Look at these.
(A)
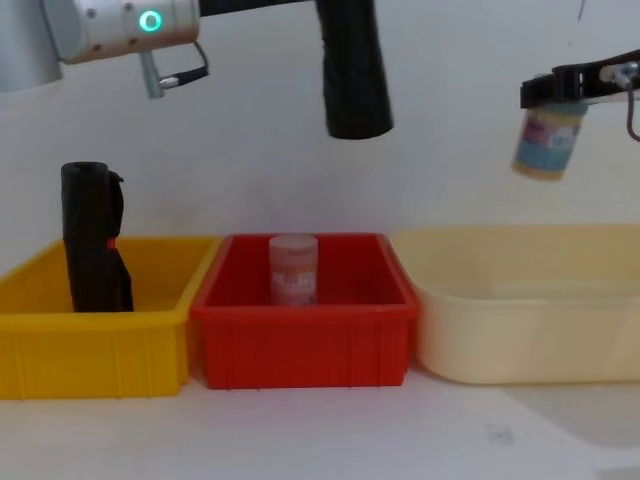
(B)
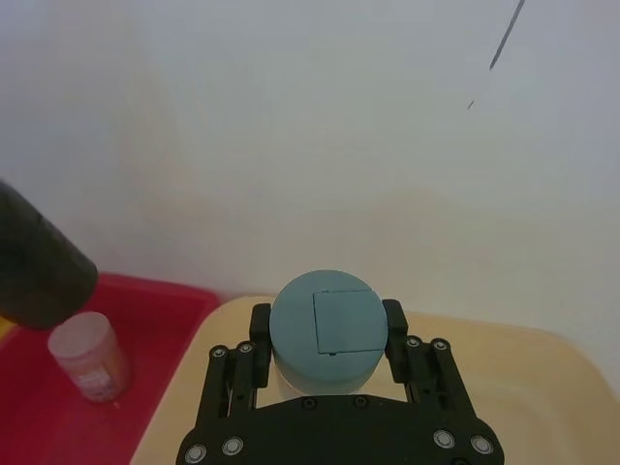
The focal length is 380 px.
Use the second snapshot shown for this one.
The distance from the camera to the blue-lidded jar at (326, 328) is 15.2 cm.
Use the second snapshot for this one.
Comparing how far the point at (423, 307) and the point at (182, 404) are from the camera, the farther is the point at (423, 307).
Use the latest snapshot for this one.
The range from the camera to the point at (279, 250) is 35.7 cm.
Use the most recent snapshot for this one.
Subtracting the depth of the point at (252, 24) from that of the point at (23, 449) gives 9.6 cm.
